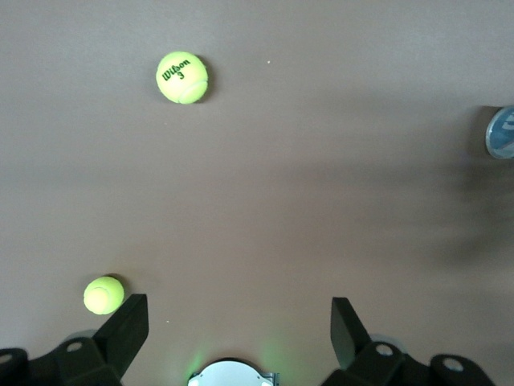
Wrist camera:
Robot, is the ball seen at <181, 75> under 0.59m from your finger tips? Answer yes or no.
Yes
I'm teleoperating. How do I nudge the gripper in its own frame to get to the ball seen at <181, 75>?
Left 0.090m / up 0.195m / forward 0.250m
